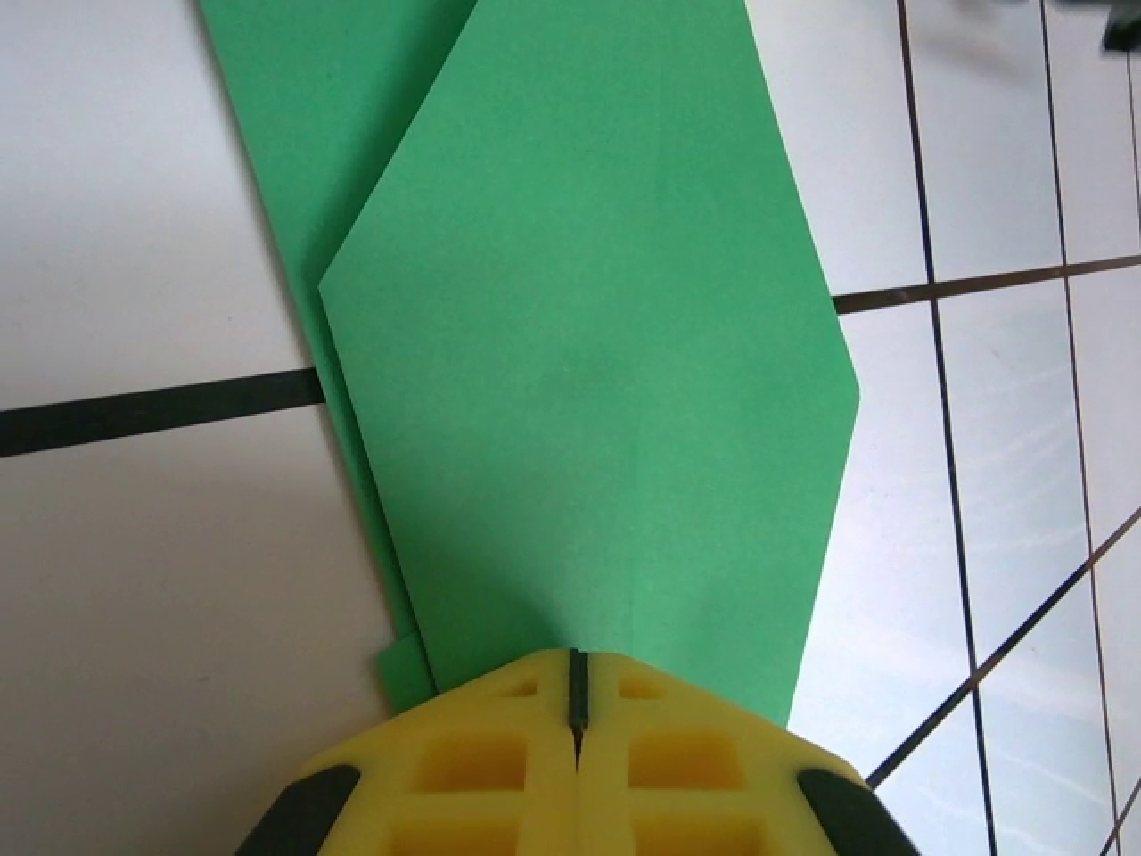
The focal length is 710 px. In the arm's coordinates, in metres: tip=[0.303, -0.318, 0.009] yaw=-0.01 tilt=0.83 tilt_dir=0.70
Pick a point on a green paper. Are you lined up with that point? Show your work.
Green paper: at (589, 337)
Spot straight below the gripper: (556, 681)
Gap right in the image ≈ 0.004 m
Gap up in the image ≈ 0.047 m
Image right, in the arm's axes = (cos(yaw), sin(yaw)) = (cos(-0.01), sin(-0.01)) = (1.000, -0.010)
Image up, in the arm's axes = (-sin(yaw), cos(yaw)) = (0.010, 1.000)
Move = gap right · image right + gap up · image up = 0.004 · (1.000, -0.010) + 0.047 · (0.010, 1.000) = (0.004, 0.047) m
New position = tip + move = (0.303, -0.318) + (0.004, 0.047) = (0.307, -0.271) m
Length of the move = √(0.004² + 0.047²) = 0.047 m
Lined up (within 0.02 m)? 0.047 ≥ 0.02, so no
